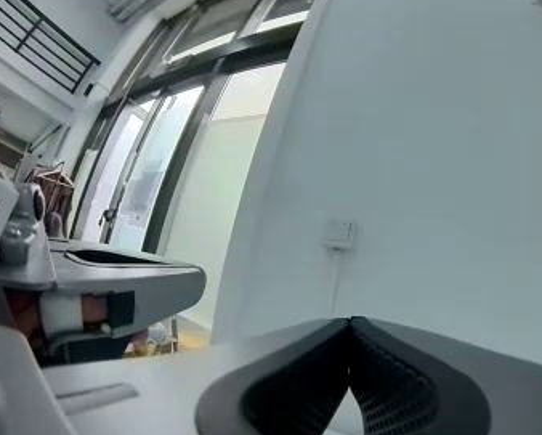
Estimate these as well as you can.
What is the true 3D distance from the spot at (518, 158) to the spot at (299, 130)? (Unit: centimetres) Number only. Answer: 71.4
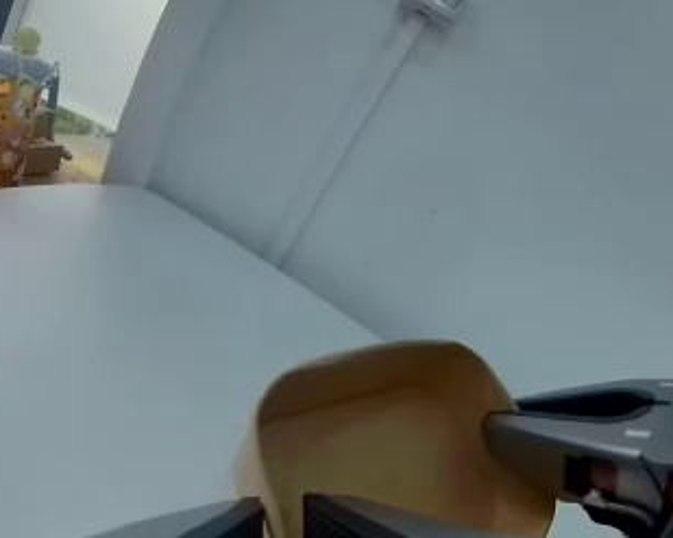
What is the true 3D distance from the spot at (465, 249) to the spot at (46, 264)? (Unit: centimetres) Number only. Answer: 57.4
